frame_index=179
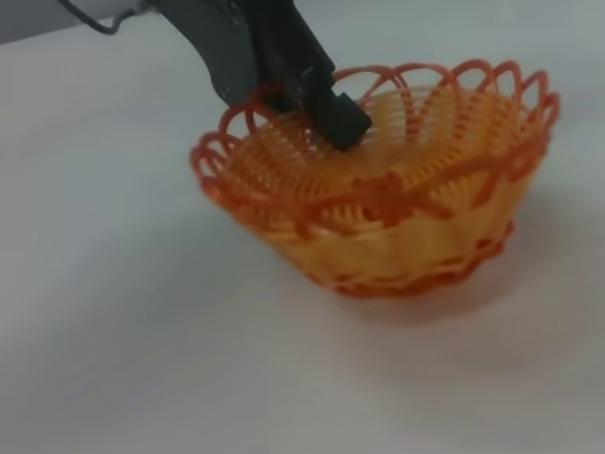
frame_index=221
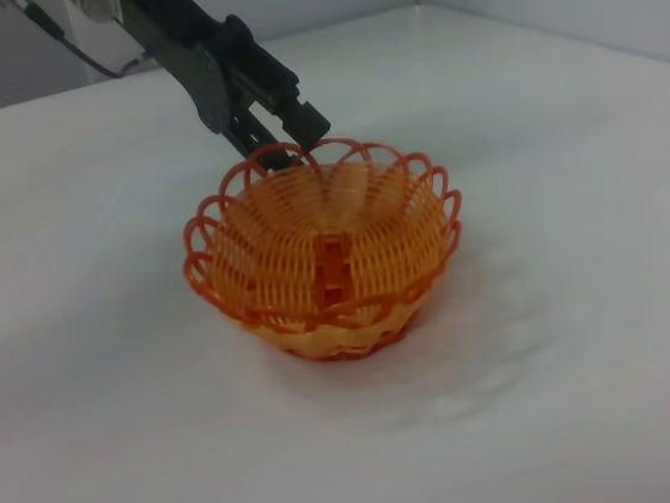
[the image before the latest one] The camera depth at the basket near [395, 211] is 31.2 cm.
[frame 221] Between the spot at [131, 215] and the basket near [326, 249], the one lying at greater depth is the spot at [131, 215].
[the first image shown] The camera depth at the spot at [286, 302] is 37.2 cm.
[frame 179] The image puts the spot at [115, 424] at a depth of 32.7 cm.
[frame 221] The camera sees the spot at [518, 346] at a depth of 30.9 cm.
